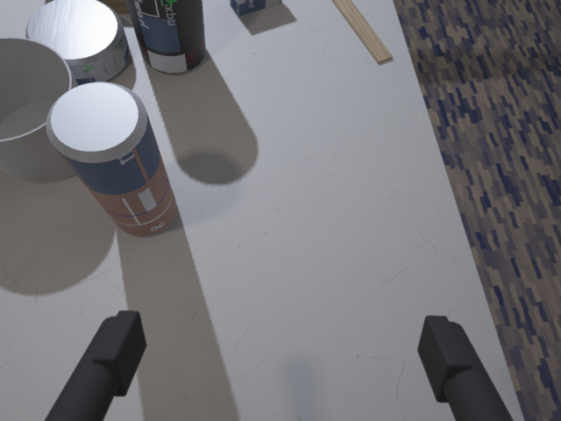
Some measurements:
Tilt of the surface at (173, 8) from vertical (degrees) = 0
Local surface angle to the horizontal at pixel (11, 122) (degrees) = 0
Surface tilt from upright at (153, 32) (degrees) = 0
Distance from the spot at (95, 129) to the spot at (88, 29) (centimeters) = 21
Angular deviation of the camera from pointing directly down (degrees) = 23
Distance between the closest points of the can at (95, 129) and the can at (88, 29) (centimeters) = 11
